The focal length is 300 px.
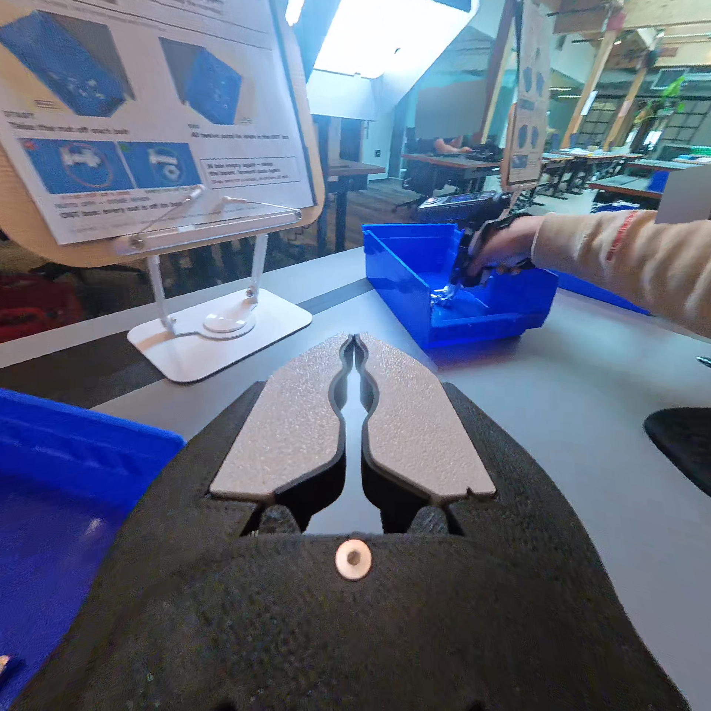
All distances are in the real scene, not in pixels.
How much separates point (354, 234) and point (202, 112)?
312.5 cm

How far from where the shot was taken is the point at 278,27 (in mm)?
344

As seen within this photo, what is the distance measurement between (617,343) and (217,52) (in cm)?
67.4

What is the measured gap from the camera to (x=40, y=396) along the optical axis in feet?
1.07

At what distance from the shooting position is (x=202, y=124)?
305 millimetres

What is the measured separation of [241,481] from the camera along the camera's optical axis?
0.07 metres

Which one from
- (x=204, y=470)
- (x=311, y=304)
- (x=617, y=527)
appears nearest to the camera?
(x=204, y=470)

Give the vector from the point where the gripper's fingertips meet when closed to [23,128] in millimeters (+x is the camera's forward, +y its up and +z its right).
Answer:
(75, 159, -244)

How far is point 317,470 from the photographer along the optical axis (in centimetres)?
6.8

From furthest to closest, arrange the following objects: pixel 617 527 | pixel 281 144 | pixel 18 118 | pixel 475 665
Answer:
pixel 281 144 → pixel 617 527 → pixel 18 118 → pixel 475 665

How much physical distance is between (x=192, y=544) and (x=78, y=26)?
0.39m

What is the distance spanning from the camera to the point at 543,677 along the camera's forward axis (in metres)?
0.04

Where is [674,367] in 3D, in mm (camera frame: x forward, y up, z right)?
(453, -19, 485)

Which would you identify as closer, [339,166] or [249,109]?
[249,109]

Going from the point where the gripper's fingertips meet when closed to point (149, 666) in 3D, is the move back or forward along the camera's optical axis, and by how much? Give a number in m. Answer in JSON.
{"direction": "back", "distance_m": 0.105}

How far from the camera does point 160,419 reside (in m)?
0.31

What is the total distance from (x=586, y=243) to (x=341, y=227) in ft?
8.03

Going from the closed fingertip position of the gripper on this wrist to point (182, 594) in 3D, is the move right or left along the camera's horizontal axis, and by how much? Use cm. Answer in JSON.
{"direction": "left", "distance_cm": 2.6}

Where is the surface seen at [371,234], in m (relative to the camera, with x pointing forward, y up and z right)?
(0.538, 0.219, 0.030)

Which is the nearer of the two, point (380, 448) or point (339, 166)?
point (380, 448)

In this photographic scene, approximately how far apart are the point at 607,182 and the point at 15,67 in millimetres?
3352

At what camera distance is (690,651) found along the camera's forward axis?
197 mm

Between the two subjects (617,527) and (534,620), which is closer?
(534,620)

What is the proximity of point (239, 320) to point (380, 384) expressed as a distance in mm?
406

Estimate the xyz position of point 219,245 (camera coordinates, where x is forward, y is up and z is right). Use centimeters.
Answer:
(199.3, 73.6, -90.9)

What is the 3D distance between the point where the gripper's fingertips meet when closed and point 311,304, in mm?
402

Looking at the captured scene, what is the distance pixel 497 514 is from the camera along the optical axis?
0.06 metres
